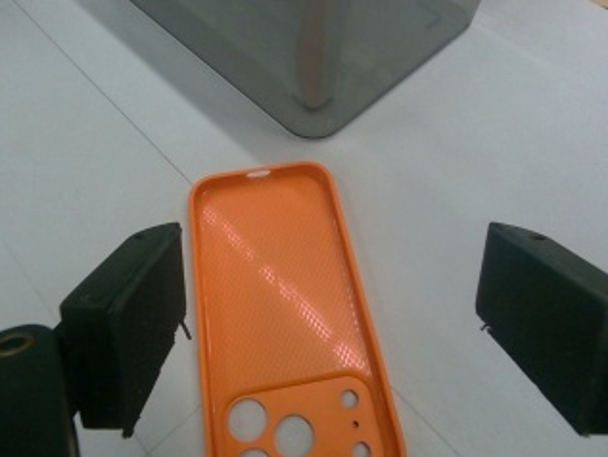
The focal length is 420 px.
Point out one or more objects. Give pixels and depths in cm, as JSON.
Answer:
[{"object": "phone case", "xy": [286, 287], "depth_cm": 20.1}]

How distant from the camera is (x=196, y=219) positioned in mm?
214

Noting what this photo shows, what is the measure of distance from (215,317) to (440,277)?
0.110m

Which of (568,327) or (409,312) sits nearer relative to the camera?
(568,327)

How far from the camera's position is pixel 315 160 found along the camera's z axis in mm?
236

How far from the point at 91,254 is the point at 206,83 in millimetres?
126

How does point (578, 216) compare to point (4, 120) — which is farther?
point (4, 120)

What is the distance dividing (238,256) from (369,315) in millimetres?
70

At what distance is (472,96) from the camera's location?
0.849ft

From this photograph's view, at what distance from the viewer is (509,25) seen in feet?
0.948

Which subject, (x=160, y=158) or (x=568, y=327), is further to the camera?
(x=160, y=158)

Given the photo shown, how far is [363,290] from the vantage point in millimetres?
194

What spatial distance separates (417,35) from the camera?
0.236 m

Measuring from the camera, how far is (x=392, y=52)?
228 mm

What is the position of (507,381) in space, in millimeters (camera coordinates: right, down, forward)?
(89, 67, 185)

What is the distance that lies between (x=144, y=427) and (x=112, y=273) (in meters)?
0.130

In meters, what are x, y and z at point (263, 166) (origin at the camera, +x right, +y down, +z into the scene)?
(-0.023, -0.035, 0.234)

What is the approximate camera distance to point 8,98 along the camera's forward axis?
0.254 meters
